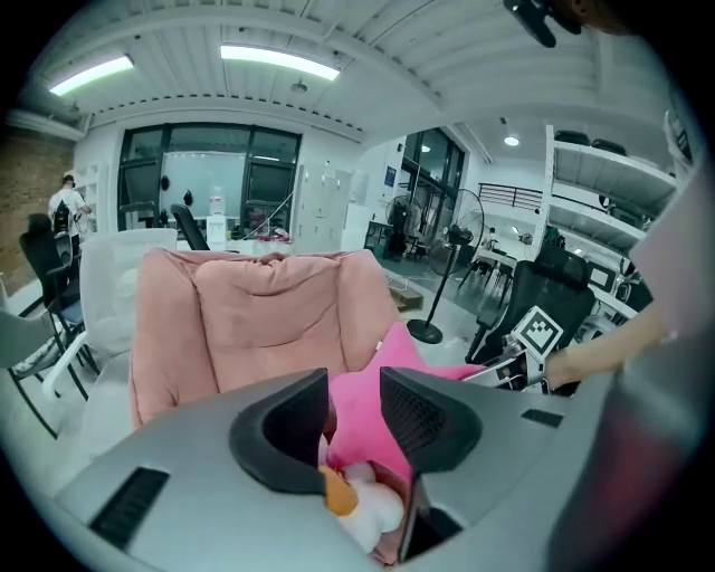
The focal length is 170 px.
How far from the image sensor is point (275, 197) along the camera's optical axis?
104.95 inches

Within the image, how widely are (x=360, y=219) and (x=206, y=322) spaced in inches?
120.10

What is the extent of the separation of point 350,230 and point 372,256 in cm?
263.7

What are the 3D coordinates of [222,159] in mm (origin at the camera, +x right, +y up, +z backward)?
(-2153, 2107, -1976)

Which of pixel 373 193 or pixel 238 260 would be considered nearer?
pixel 238 260

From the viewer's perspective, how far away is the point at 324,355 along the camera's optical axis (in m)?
0.43

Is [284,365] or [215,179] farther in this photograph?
[215,179]

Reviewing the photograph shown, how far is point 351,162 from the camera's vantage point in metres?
2.83

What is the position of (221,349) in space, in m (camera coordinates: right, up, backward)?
(-0.286, -0.140, -0.302)

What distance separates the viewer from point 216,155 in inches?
74.66

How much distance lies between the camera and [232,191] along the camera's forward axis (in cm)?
228.5

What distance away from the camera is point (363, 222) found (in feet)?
10.03

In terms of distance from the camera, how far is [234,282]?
1.062ft

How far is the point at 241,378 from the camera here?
0.32m

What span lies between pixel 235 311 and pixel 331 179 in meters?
2.82

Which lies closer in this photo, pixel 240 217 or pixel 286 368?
pixel 286 368

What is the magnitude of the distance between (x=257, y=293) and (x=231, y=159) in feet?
10.73
